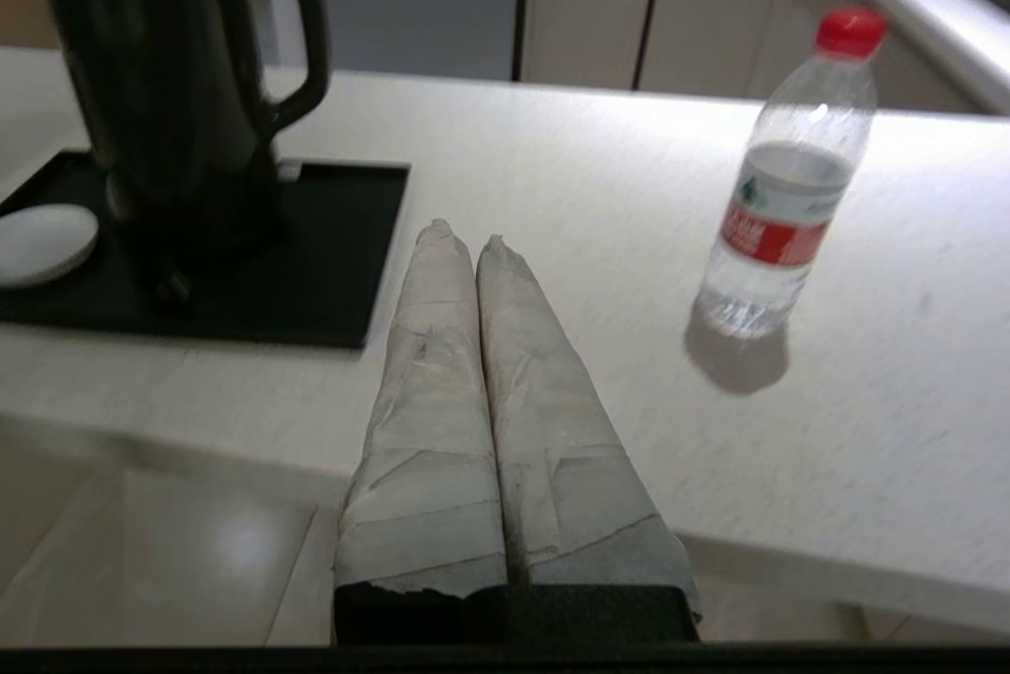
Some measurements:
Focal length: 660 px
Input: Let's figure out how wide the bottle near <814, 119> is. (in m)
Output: 0.062 m
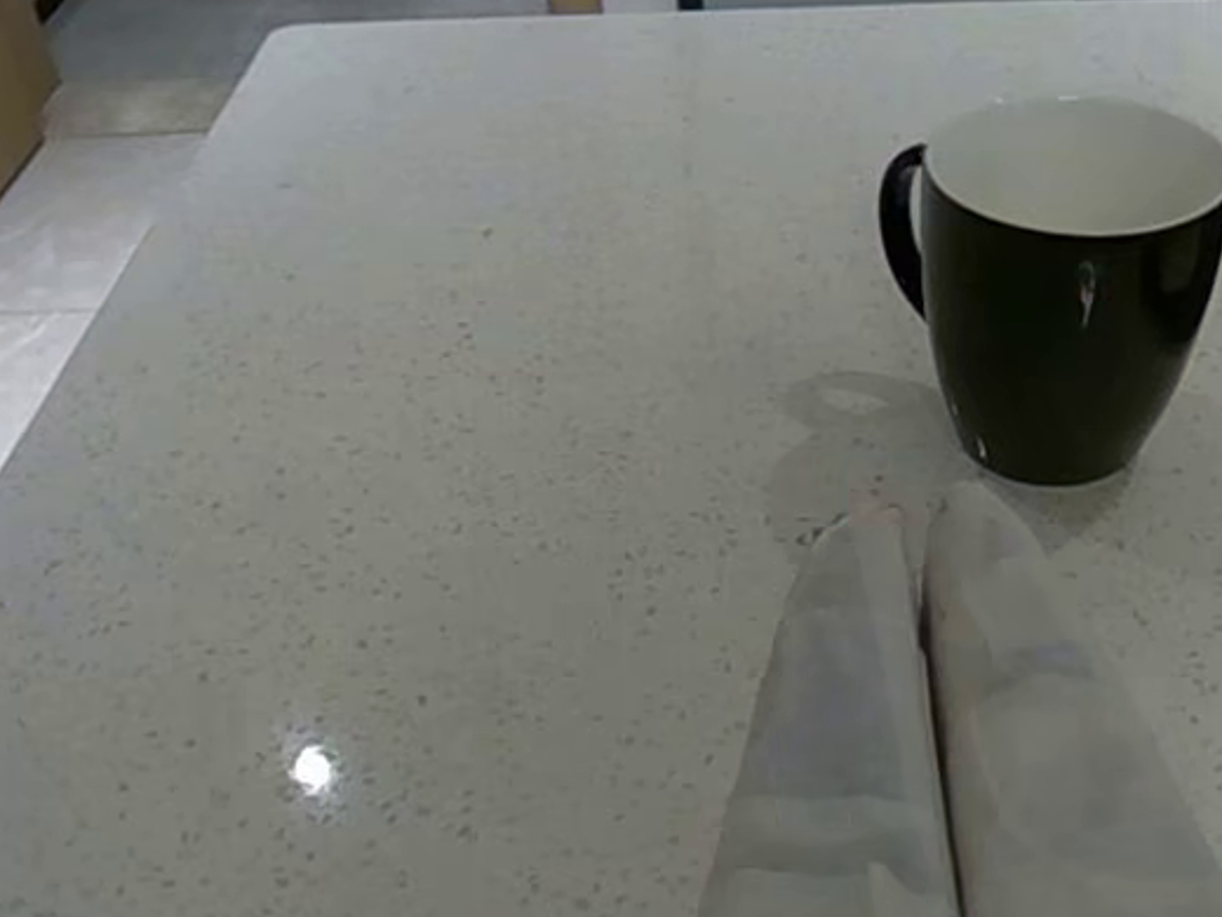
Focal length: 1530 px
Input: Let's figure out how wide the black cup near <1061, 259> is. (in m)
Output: 0.090 m
